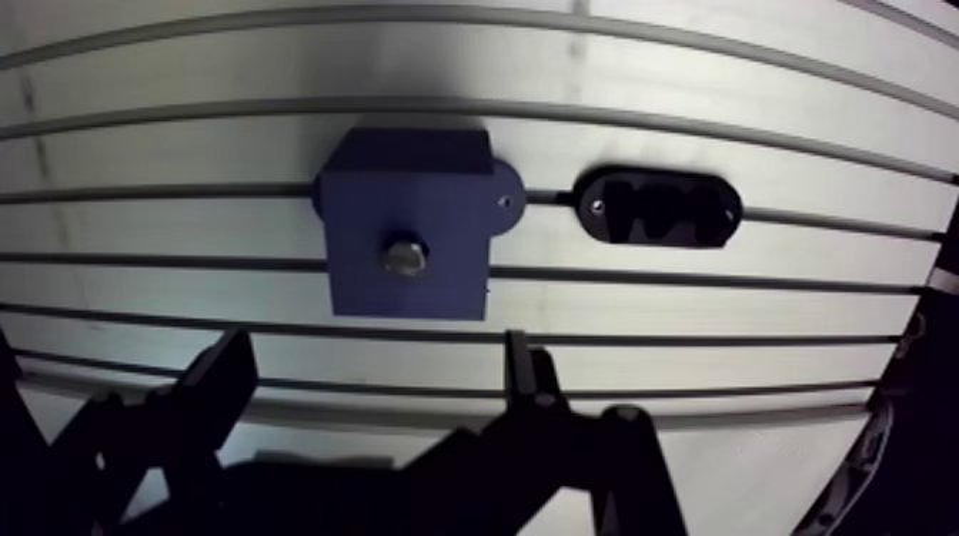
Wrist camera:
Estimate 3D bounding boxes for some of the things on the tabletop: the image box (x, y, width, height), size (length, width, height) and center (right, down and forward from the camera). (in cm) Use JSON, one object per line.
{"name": "black oval plastic part", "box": [572, 165, 170, 83], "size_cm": [10.0, 4.2, 3.4], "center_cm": [10.3, -3.6, 29.2]}

